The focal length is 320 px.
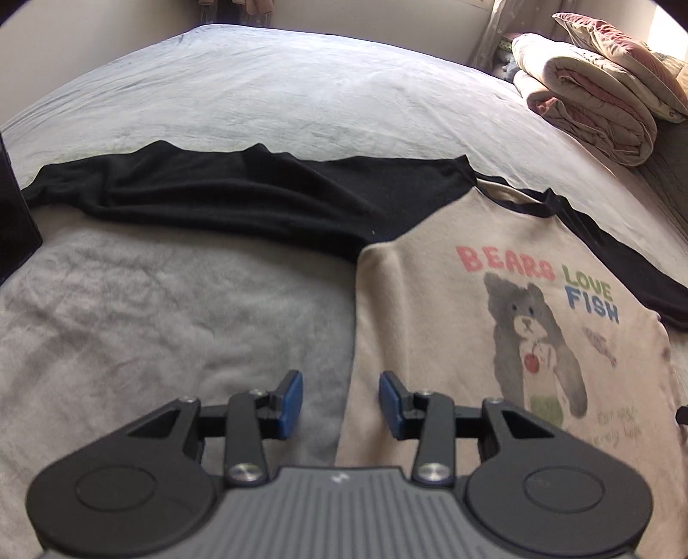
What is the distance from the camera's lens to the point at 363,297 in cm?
21.4

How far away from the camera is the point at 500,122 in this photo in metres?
0.545

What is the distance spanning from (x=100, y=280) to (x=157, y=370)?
9.2cm

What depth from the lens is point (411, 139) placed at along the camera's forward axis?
382mm

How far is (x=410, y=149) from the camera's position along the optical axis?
1.190 ft

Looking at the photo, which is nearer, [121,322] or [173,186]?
[121,322]

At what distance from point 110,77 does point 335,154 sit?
74.8 cm

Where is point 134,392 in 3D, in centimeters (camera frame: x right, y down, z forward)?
(-11.6, 5.1, 15.1)

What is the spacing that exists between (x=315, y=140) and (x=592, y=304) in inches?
13.85

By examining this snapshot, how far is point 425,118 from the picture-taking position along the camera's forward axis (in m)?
0.451

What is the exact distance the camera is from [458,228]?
0.894 ft

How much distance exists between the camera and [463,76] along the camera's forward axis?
0.820 metres

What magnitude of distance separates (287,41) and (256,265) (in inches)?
39.70

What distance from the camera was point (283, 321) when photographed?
194mm

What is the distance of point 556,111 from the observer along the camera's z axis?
70.6cm

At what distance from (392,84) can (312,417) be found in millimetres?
663

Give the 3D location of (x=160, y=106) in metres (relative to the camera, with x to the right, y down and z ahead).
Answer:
(-0.277, -0.303, 0.372)

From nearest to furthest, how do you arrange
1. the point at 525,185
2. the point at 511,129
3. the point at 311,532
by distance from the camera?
the point at 311,532
the point at 525,185
the point at 511,129

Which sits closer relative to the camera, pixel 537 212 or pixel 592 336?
pixel 592 336

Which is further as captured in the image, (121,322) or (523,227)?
(523,227)

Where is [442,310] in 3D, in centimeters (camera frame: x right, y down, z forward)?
(7.2, 0.5, 21.7)

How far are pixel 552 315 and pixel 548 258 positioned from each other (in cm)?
8.2

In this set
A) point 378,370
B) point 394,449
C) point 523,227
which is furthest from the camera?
point 523,227
